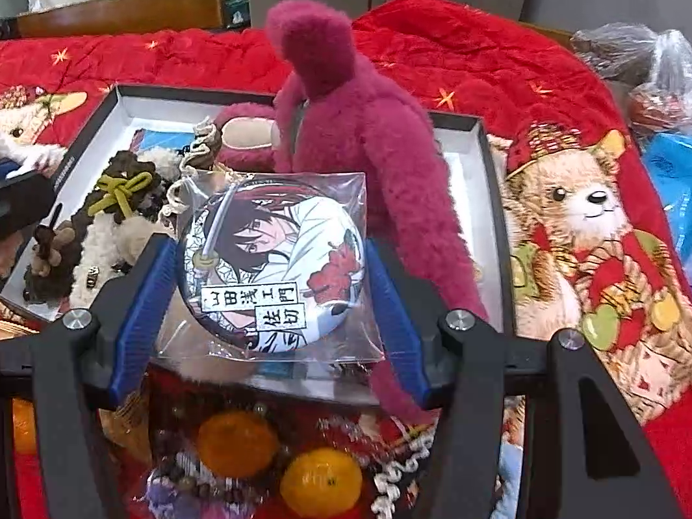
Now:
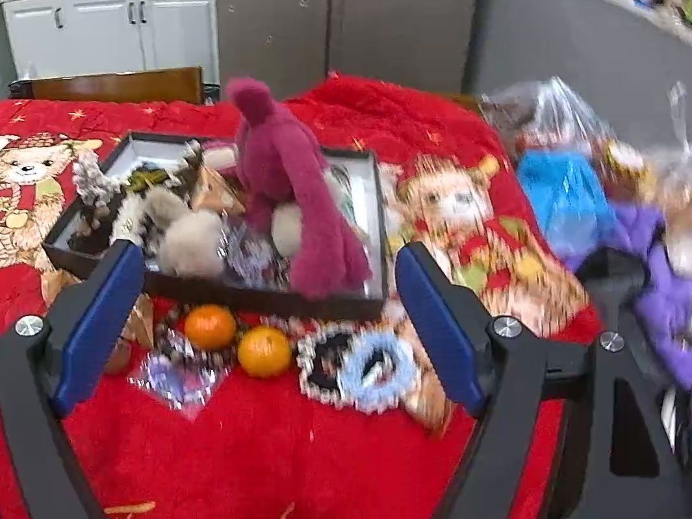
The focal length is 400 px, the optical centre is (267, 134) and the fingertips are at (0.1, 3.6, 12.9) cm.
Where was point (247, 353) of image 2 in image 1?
[294, 487]
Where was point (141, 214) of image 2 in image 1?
[114, 253]
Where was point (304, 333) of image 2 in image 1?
[382, 444]
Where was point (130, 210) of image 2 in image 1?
[98, 244]
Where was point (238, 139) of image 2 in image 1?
[283, 106]
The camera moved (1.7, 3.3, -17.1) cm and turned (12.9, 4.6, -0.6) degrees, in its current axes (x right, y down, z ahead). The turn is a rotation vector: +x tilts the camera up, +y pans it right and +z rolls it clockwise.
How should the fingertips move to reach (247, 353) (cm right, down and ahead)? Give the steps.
In image 1: (294, 487)
Lens distortion: too large to triangulate
Depth by eye ≈ 26.1 cm
Right of the camera ≈ -1.5 cm
Down from the camera ≈ 16.0 cm
Offset = (right, down, depth) − fingertips = (-1.5, 16.0, 26.1) − (0.1, 3.6, 12.9) = (-1.6, 12.4, 13.2) cm
Is that point where the fingertips would close? no
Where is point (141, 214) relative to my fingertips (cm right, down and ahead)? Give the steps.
In image 1: (114, 253)
Lens distortion: noticeable, but triangulation still works here
Without the rotation = (114, 253) rotated by (-12.9, -4.6, 0.6) degrees = (56, 365)
Parallax in y = 365 − 214 = 151 px
Pixels from centre = 365 − 134 = 231 px
Depth = (focal length × move down − pixels from centre × move ahead) ÷ parallax = (400 × 3.3 − 231 × (-17.1)) ÷ 151 = (1320 − (-3950.1)) ÷ 151 = 5270.1 ÷ 151 = 34.9 cm
Right of the camera ≈ -11.5 cm
Down from the camera ≈ 7.4 cm
Offset = (right, down, depth) − fingertips = (-11.5, 7.4, 34.9) − (0.1, 3.6, 12.9) = (-11.6, 3.8, 22.0) cm
Is that point where the fingertips would close? no
